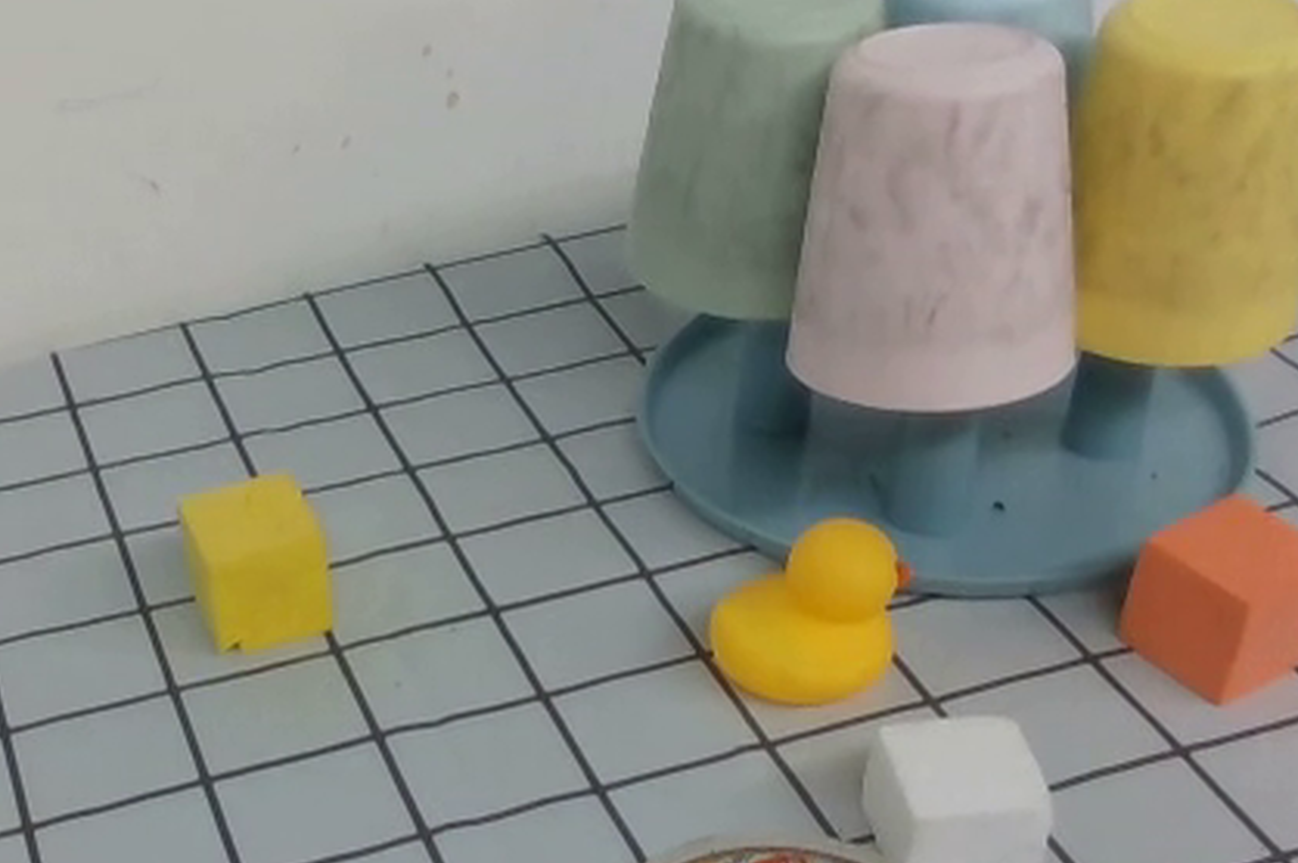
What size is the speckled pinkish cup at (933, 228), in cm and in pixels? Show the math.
True size ≈ 10.0 cm
Edges: (933, 26), (933, 411)
Size in pixels = 411 − 26 = 385 px
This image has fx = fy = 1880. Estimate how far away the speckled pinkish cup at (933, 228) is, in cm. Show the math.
Depth = focal length × true size / size in pixels = 1880 × 10.0 / 385 = 48.8 cm
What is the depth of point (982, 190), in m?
0.483
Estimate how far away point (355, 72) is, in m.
0.671
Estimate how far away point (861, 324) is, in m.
0.508
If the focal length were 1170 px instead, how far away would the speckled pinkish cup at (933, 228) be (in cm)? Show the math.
Depth = focal length × true size / size in pixels = 1170 × 10.0 / 385 = 30.4 cm
